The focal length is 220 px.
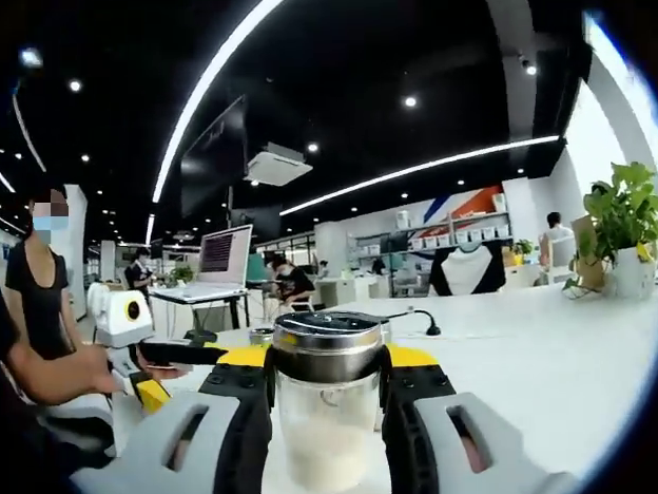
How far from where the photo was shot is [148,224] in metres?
4.813

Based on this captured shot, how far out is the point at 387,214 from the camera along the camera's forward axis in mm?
5675

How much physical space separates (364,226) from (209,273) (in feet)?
17.285

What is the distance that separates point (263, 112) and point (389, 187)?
3.556 m

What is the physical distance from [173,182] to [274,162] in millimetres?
2470

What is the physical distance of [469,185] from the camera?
4.315 metres

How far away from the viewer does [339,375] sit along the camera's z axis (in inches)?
3.23

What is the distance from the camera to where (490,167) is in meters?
3.857

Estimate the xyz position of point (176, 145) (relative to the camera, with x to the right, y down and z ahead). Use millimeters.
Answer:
(-1896, -1266, 2088)

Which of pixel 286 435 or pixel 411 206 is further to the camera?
pixel 411 206

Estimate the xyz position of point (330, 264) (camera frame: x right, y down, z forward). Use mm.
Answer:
(40, 452, 5798)

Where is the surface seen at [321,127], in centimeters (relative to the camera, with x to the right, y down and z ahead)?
(-11.5, -176.9, 296.4)

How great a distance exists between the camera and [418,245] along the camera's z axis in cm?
501.2

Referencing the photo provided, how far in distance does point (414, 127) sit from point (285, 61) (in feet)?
7.047

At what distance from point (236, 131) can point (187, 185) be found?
466 mm

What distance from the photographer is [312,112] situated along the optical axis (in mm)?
2638

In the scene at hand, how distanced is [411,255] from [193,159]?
5.033 meters

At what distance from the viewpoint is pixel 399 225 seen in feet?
17.382

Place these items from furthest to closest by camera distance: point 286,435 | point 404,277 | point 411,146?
point 404,277 → point 411,146 → point 286,435

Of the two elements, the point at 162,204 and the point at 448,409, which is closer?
the point at 448,409

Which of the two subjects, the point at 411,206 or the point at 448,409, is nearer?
the point at 448,409

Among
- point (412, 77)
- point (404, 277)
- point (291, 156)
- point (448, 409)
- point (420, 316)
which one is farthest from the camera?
point (404, 277)

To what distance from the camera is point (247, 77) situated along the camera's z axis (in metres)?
1.868
